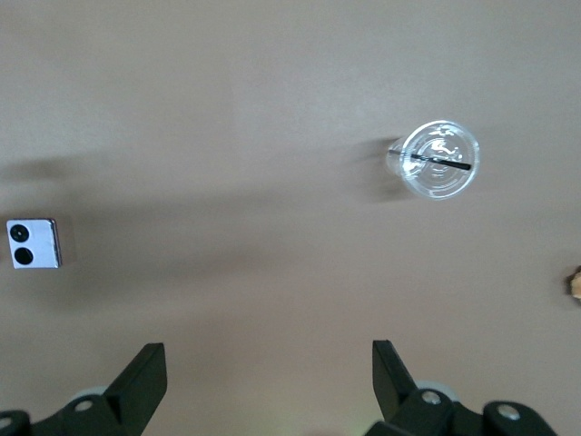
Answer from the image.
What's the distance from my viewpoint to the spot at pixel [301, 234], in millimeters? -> 596 mm
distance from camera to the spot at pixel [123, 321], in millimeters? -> 635 mm
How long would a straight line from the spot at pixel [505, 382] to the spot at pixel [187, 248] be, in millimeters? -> 635 mm
